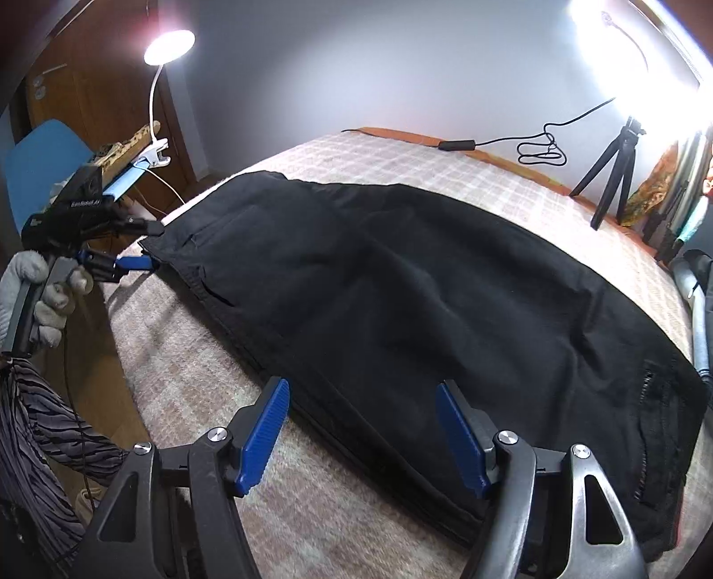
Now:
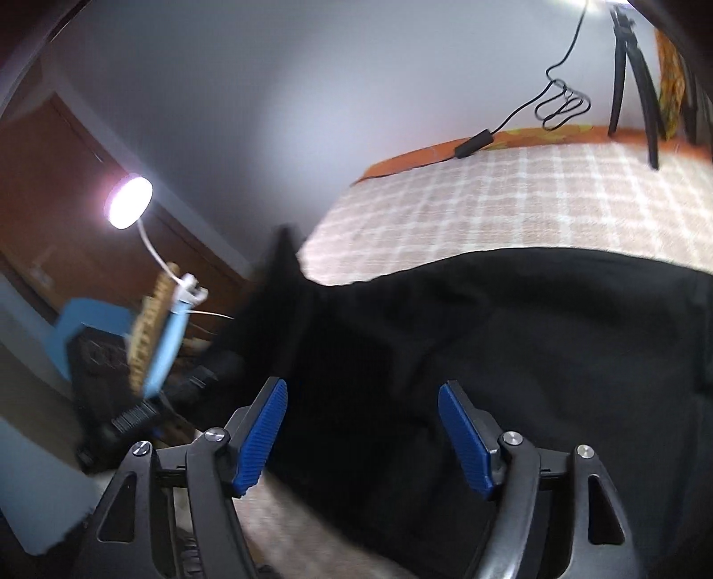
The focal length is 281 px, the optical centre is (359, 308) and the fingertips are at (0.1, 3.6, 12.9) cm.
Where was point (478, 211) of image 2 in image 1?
[433, 180]
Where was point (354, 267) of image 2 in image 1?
[315, 176]
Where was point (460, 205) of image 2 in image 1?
[421, 171]
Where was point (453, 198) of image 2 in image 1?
[418, 167]
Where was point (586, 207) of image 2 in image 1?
[518, 213]
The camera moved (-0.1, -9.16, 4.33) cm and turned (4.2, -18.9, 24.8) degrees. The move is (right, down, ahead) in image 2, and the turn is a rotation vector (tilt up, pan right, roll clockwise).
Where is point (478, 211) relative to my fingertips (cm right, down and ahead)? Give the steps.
In image 1: (433, 180)
Lens distortion: too large to triangulate
Depth ~ 26.4 cm
Right of the camera ~ 12.6 cm
Down from the camera ~ -10.2 cm
From the fingertips = (right, down, depth) - fingertips = (12.6, -10.2, 26.4) - (0.1, 3.6, 12.9) = (12.5, -13.8, 13.5) cm
Between the fingers? no
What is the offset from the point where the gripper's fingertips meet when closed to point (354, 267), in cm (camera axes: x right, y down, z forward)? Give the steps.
In image 1: (315, 176)
Lens distortion: too large to triangulate
Depth ~ 33.2 cm
Right of the camera = (x - centre x) * depth / focal length = (354 - 359) * 33.2 / 281 = -0.6 cm
Down from the camera = (y - centre y) * depth / focal length = (267 - 308) * 33.2 / 281 = -4.8 cm
From the fingertips = (right, down, depth) - fingertips = (-0.6, -4.8, 33.2) - (0.1, 3.6, 12.9) = (-0.7, -8.4, 20.3) cm
Between the fingers? no
